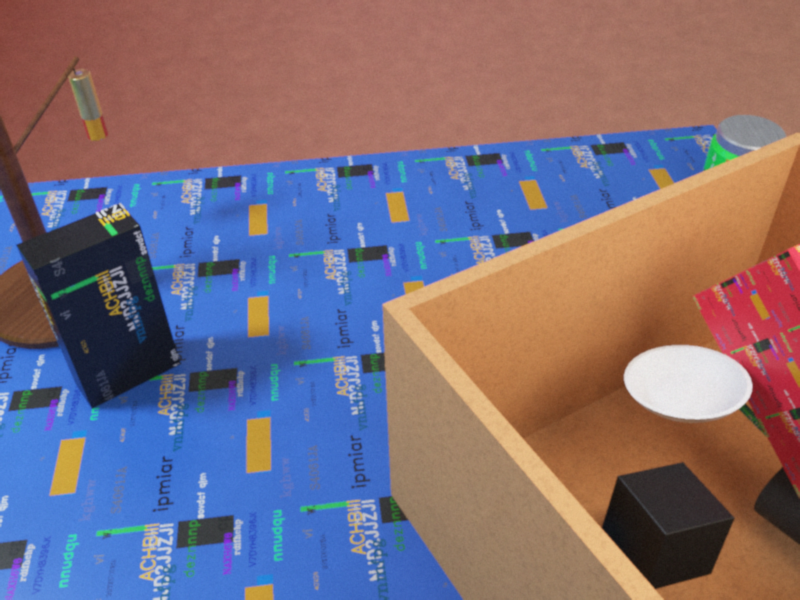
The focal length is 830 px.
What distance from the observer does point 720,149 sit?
3.020 feet

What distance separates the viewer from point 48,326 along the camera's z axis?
2.743 ft

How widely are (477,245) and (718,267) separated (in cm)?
28.4

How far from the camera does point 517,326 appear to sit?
62.6cm

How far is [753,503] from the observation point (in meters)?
0.68

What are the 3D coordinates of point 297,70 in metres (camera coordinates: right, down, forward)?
(-0.327, -0.733, 2.650)

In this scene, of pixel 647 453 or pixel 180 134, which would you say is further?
pixel 180 134

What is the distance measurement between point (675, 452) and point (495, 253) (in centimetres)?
30.7

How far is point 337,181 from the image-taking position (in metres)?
1.04

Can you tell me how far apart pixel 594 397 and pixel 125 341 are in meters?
0.43

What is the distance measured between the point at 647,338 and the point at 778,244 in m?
0.14

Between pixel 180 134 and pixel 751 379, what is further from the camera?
pixel 180 134

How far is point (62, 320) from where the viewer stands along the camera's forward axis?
2.294 ft

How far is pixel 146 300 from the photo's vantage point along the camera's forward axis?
29.27 inches

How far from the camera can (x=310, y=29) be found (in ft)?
9.40

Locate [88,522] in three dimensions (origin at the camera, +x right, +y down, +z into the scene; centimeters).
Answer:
(-25.7, 18.4, 68.5)

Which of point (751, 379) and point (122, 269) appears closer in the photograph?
point (751, 379)
